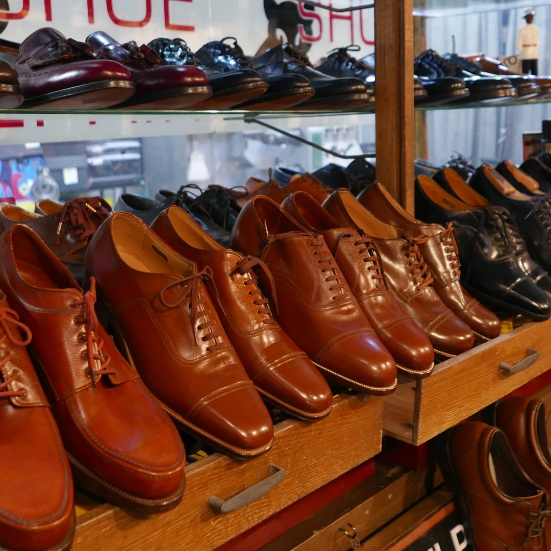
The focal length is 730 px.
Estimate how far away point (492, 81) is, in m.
2.217
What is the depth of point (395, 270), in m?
1.371
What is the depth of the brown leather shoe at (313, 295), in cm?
116.1
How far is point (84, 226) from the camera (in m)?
1.187
